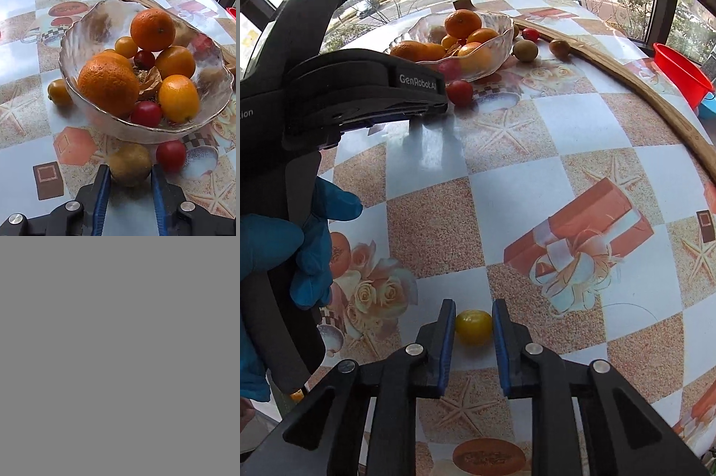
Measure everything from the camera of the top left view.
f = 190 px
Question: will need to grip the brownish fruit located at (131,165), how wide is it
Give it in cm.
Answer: 2.8

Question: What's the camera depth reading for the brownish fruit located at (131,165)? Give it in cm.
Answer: 11.1

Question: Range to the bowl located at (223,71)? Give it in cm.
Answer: 13.7

